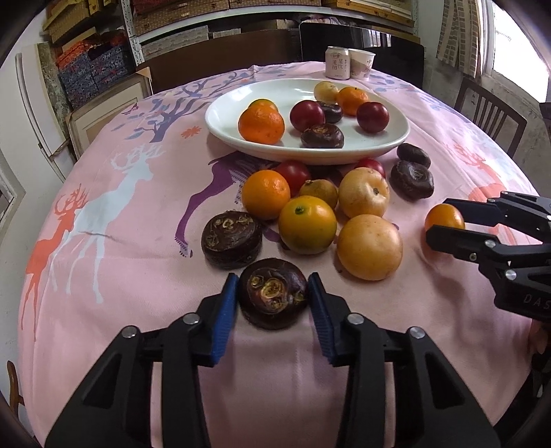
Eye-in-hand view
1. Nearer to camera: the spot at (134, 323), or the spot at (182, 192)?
Pretty sure it's the spot at (134, 323).
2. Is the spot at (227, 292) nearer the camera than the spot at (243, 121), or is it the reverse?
That would be the spot at (227, 292).
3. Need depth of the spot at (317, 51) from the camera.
Roughly 0.862 m from the viewpoint.
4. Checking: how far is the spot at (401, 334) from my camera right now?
Maybe 0.068 m.
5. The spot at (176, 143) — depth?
I'd say 0.253 m.
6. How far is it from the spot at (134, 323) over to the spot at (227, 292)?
The distance is about 0.078 m.
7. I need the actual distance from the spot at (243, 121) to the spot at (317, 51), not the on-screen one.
Approximately 1.147 m.
